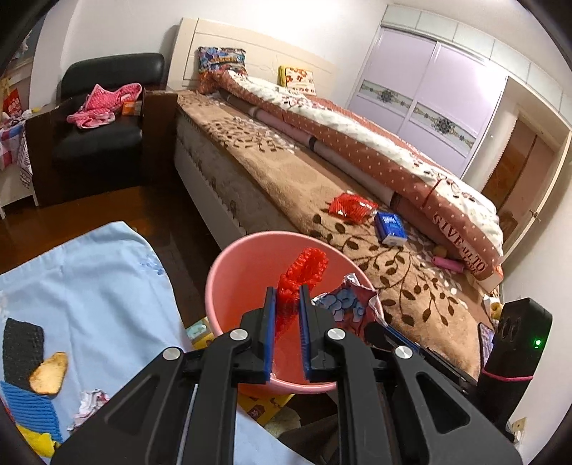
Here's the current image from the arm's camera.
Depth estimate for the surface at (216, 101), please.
101.1 cm
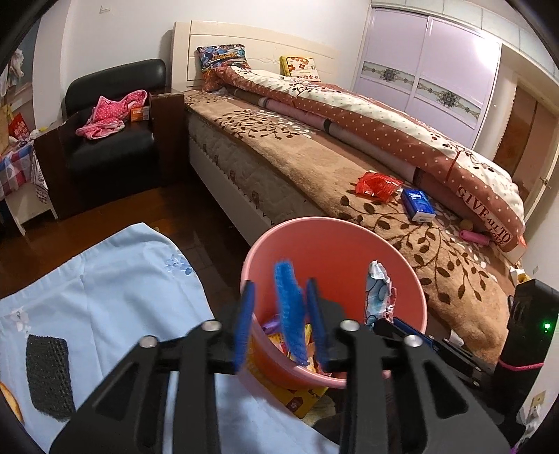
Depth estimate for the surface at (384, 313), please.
16.5 cm
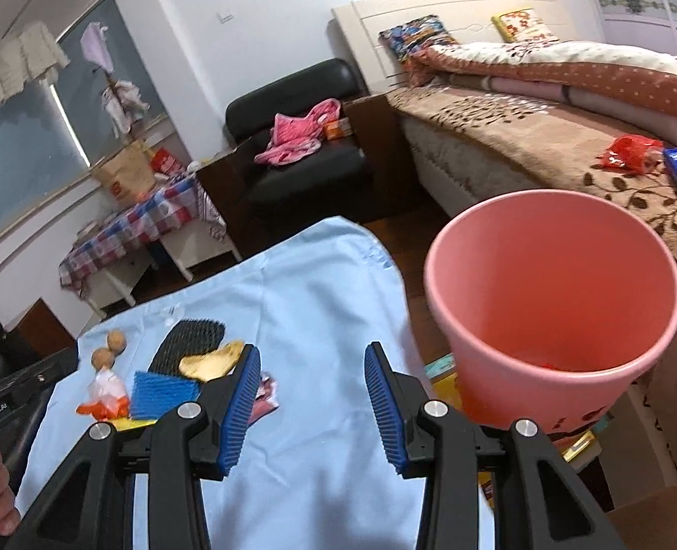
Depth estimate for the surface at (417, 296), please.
97.8 cm
